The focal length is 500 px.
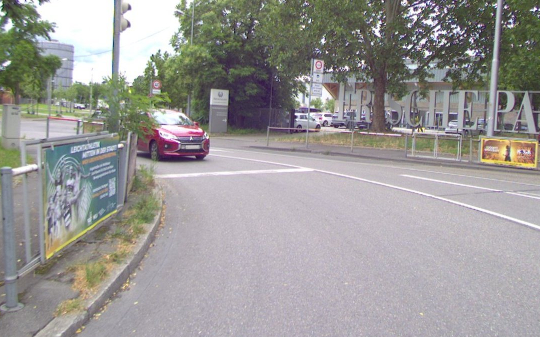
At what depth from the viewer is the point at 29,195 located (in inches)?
150

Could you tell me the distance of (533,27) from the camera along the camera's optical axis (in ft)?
59.4

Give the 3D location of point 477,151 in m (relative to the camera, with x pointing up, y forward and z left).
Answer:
(0.72, 20.88, -8.61)

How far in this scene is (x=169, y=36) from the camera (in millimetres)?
39566

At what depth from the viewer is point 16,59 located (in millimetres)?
53250

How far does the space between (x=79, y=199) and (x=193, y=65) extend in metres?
30.8

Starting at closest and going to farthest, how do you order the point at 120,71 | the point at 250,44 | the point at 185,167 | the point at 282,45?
the point at 120,71
the point at 185,167
the point at 282,45
the point at 250,44

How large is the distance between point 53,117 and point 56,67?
46.5 metres

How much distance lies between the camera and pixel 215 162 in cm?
1385

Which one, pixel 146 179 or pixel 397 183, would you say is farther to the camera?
pixel 397 183

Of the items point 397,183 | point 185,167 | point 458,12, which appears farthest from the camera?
point 458,12

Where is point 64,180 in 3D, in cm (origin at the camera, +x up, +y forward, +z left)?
(-9, 433, 179)

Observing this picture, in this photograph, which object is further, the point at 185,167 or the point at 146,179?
the point at 185,167

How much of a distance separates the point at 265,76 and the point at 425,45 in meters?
14.2

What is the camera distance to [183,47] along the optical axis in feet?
115

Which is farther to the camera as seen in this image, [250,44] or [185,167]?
[250,44]

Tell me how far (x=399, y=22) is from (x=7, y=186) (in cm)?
2422

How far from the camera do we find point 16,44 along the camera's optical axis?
5439 centimetres

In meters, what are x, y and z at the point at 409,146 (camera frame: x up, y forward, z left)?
(0.99, 23.05, -6.40)

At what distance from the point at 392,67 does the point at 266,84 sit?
20921 millimetres

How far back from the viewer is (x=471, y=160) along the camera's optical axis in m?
18.7

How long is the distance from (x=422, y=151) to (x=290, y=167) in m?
10.7

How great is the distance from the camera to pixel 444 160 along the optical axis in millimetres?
18724
